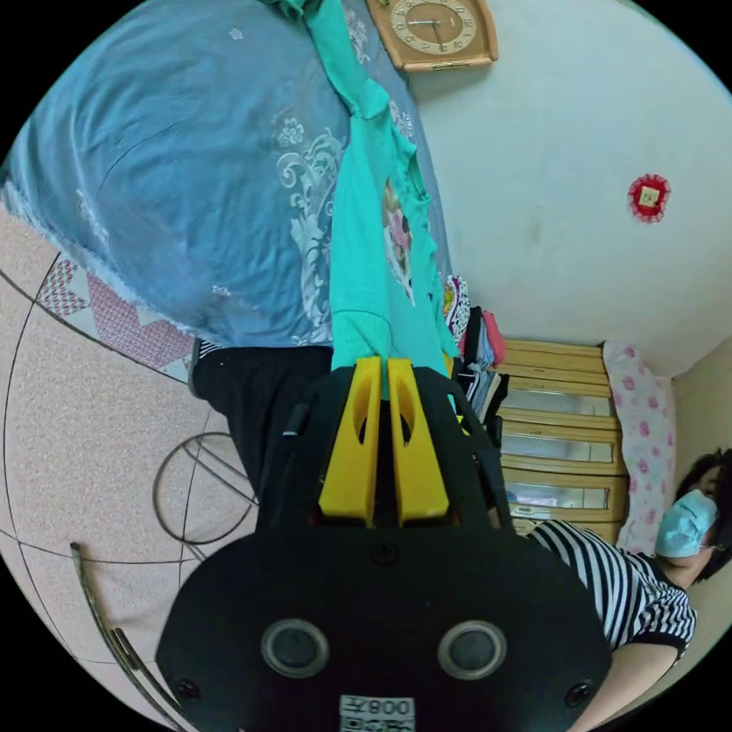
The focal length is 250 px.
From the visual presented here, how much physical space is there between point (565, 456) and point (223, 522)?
117.02 inches

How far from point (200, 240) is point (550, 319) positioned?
2.77 meters

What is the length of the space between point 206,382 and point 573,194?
2.04 m

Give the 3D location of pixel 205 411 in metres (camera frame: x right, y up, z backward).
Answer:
(-0.775, -0.215, -1.040)

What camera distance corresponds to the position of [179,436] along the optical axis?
0.93 m

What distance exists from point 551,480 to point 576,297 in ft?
5.89

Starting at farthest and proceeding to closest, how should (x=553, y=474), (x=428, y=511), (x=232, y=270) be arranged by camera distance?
1. (x=553, y=474)
2. (x=232, y=270)
3. (x=428, y=511)

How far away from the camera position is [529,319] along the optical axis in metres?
2.19

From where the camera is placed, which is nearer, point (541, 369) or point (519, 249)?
point (519, 249)

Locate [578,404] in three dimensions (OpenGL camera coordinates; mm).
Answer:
(2239, -409, -1989)

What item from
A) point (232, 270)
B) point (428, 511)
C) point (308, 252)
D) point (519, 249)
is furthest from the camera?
point (519, 249)

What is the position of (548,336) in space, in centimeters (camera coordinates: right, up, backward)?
(206.4, 34.5, -231.9)

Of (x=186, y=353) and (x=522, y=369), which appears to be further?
(x=522, y=369)

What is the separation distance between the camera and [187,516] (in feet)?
3.07

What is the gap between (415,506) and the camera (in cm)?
6.2

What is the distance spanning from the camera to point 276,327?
0.51 meters

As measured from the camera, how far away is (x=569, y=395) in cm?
205.9

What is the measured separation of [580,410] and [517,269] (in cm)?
166.5

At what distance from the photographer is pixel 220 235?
1.033 ft

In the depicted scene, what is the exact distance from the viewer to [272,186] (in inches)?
13.78

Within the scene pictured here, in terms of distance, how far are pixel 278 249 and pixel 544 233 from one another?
1757 mm

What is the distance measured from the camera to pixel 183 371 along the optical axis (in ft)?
3.11

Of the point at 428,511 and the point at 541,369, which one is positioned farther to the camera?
the point at 541,369
